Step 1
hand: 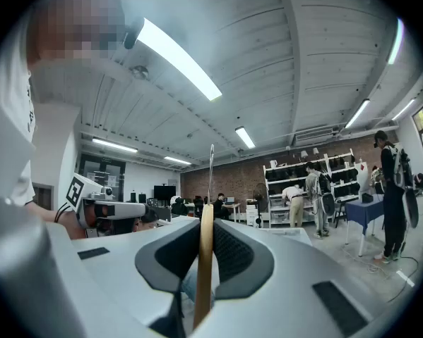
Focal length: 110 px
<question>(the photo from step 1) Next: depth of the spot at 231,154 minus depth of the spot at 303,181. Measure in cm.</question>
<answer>195</answer>
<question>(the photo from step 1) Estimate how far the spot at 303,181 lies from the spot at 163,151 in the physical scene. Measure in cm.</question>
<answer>471</answer>
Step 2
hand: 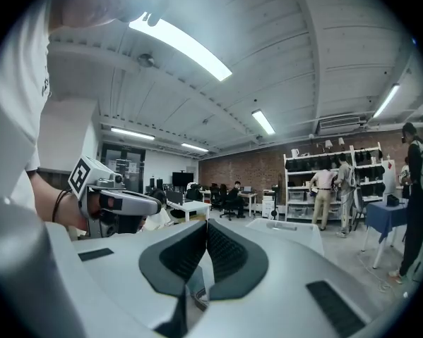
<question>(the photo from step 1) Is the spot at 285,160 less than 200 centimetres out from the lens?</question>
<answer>no</answer>
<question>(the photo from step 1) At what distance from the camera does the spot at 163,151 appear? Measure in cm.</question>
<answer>359</answer>
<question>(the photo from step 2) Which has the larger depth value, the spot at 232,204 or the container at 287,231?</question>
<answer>spot at 232,204</answer>
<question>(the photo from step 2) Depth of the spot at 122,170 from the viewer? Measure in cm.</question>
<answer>371</answer>
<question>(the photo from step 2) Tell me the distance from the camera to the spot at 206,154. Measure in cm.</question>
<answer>562</answer>
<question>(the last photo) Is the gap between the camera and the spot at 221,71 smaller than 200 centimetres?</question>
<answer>yes</answer>
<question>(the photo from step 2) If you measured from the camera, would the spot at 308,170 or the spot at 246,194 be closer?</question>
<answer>spot at 308,170</answer>
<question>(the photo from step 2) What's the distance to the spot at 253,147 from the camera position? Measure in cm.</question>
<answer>409</answer>
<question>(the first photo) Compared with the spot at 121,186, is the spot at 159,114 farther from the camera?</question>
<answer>no</answer>
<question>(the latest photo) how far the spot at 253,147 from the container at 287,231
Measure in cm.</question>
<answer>392</answer>
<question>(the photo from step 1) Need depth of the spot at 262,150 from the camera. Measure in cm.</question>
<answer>394</answer>
